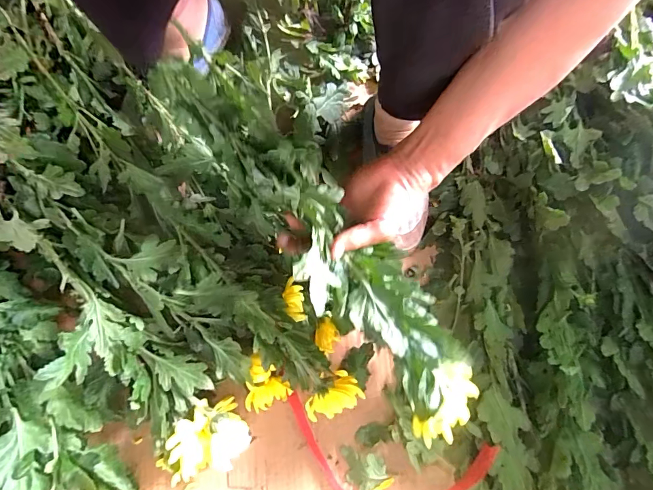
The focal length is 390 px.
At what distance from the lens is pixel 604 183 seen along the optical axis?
0.402 m

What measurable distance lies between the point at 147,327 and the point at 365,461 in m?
0.295

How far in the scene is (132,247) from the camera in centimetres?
46.1

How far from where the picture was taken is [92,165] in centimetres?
49.0

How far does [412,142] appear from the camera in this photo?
1.230 ft

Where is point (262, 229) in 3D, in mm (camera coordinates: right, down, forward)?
(-78, -20, 477)

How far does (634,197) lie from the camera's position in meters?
0.397

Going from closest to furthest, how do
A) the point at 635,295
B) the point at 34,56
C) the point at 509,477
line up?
the point at 635,295
the point at 509,477
the point at 34,56

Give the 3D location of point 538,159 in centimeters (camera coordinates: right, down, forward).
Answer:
(24.8, -10.0, 45.3)

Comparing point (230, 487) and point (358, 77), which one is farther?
point (358, 77)

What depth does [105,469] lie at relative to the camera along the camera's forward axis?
0.422m

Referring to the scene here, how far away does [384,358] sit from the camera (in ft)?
1.607

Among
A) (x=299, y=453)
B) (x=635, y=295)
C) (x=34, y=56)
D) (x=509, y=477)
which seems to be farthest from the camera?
(x=34, y=56)

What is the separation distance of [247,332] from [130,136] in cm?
29.6

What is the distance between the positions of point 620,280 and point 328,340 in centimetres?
30.4

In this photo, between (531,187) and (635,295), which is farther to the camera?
(531,187)

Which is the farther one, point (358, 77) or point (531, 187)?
point (358, 77)

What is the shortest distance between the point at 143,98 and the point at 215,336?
312 mm

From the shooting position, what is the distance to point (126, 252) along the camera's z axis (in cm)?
45.7

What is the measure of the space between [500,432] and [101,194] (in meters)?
0.543

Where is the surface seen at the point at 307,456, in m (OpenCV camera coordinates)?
(-0.023, 0.250, 0.456)

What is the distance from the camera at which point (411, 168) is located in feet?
1.223

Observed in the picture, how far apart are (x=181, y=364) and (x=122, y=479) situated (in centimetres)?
14.0
